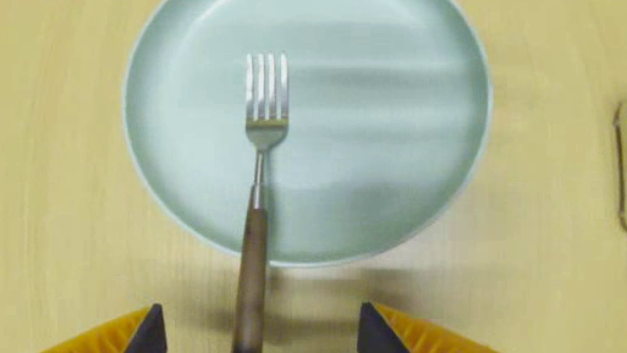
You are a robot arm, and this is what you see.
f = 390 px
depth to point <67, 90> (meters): 0.234
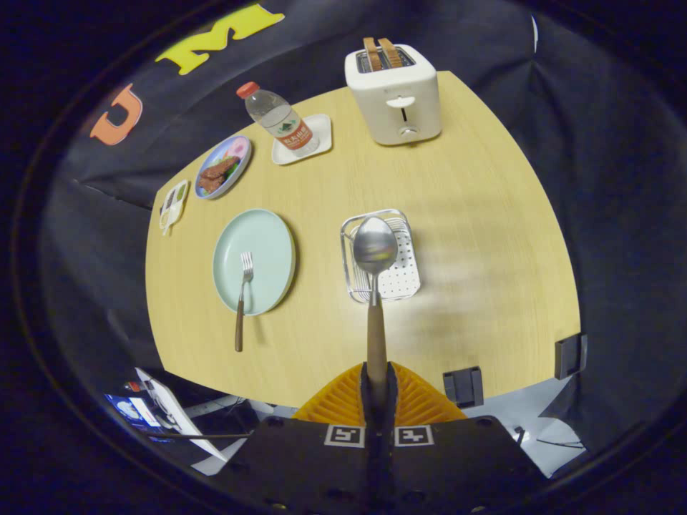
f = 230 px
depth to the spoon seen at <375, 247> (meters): 0.188
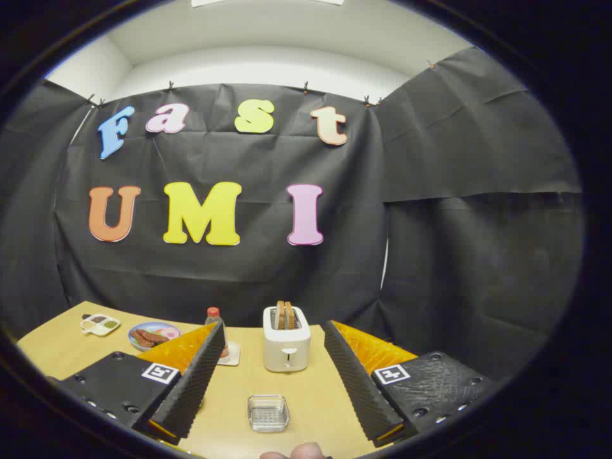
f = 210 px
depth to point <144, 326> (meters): 0.501
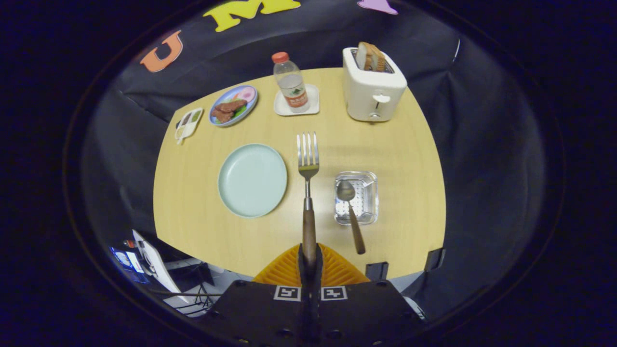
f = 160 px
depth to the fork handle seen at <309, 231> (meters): 0.126
